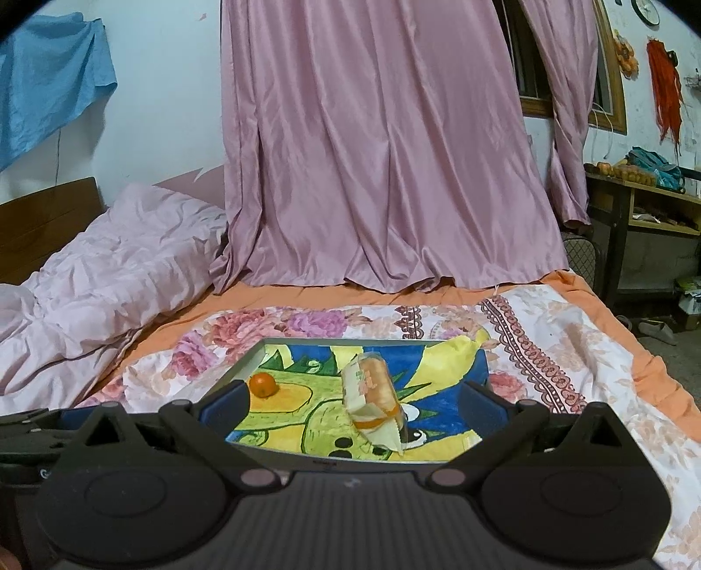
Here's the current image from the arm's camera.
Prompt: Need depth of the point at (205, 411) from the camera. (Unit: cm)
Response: 9.2 cm

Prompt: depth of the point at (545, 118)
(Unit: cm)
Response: 100.3 cm

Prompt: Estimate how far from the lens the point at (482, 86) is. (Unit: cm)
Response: 85.7 cm

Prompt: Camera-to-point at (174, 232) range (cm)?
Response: 105.4 cm

